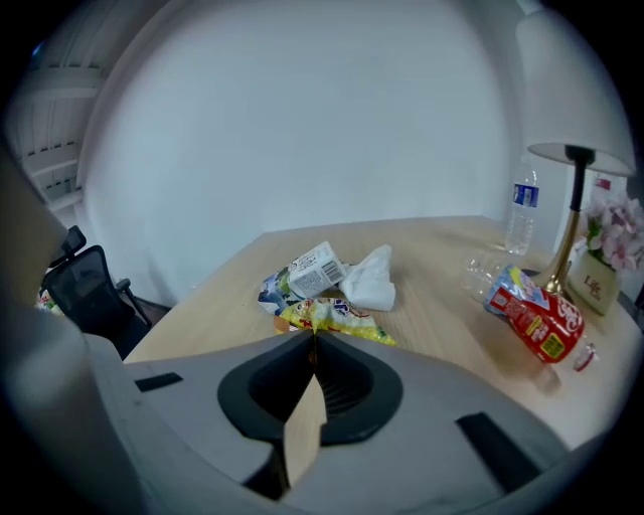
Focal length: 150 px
Along the depth axis, pixel (216, 166) lies beyond pixel (260, 268) by 19.2 cm.
The photo places pixel (460, 254) at a depth of 25.6 cm.
In this image, the depth of pixel (411, 169) is roughly 45.7 cm.
Along the camera's viewing axis, pixel (310, 165) is 50.6 cm out.
The z-distance from the camera to pixel (302, 152) is 48.8 cm.
In camera coordinates, pixel (377, 270) has a depth of 18.2 cm.
The vector from pixel (216, 166) to pixel (302, 152) has a length of 39.9 cm.
